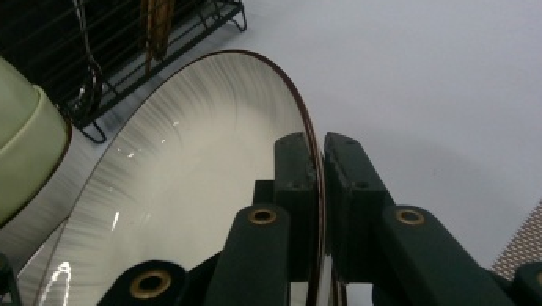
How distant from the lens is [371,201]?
3.00 inches

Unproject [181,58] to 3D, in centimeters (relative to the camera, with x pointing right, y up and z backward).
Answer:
(-10.0, 10.6, -38.3)

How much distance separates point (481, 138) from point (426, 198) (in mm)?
47

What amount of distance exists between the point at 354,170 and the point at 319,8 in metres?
0.298

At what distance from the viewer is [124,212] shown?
0.212 m

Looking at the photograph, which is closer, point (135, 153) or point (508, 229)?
point (508, 229)

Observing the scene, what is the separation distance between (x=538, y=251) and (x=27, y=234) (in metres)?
0.258

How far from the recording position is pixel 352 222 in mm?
77

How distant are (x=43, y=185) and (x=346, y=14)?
0.275 metres

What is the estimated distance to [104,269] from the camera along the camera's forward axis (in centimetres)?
20.1

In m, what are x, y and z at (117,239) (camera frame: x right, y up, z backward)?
(-0.091, -0.051, -0.206)

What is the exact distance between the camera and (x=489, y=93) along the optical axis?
19.5 centimetres

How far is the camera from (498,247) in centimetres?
14.4

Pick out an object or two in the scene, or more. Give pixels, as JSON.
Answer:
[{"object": "plate", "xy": [190, 160]}]

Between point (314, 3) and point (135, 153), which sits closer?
point (135, 153)

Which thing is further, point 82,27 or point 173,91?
point 82,27

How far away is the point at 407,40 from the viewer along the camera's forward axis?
0.256m

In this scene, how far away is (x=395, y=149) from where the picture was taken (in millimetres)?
197
